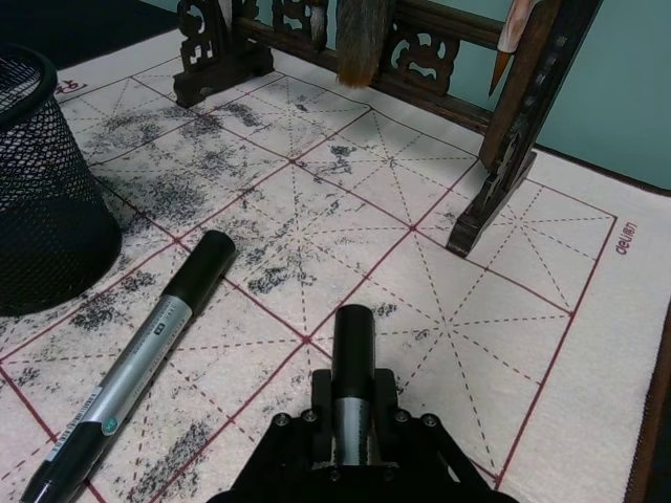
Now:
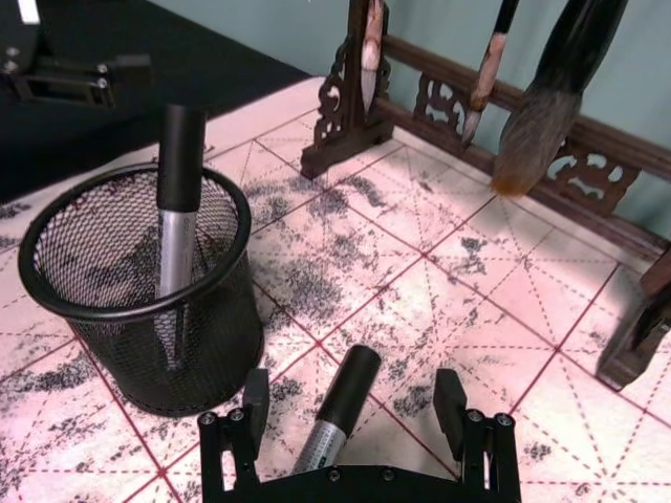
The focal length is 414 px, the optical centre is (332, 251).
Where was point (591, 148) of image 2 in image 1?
[418, 27]
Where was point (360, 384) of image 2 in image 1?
[209, 265]
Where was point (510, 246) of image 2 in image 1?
[378, 151]
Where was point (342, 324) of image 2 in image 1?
[203, 223]
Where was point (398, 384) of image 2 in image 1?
[255, 267]
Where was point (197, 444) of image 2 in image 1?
[38, 336]
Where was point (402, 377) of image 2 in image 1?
[259, 262]
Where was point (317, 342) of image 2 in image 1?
[175, 239]
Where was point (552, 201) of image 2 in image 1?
[397, 90]
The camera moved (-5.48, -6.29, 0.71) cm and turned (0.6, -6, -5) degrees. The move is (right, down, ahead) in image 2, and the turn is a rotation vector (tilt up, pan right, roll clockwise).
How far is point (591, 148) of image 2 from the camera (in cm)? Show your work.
Match in image 1: (418, 27)
Lens distortion: small
Without the rotation = (418, 27) rotated by (-0.6, 6, 5) degrees = (483, 36)
Parallax in y = 36 - 148 = -112 px
Pixels from centre = 36 - 251 = -215 px
Depth = (focal length * move down - pixels from centre * move ahead) / parallax = (414 * (-6.29) - (-215) * 0.71) / (-112) = (-2604.06 - (-152.65)) / (-112) = -2451.41 / (-112) = 21.9 cm
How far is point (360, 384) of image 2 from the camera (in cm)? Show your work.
Match in image 1: (209, 265)
Lens distortion: small
Without the rotation = (209, 265) rotated by (-0.6, 6, 5) degrees = (254, 260)
Parallax in y = 260 - 384 = -124 px
Pixels from centre = 260 - 251 = 9 px
Depth = (focal length * move down - pixels from centre * move ahead) / parallax = (414 * (-6.29) - 9 * 0.71) / (-124) = (-2604.06 - 6.39) / (-124) = -2610.45 / (-124) = 21.1 cm
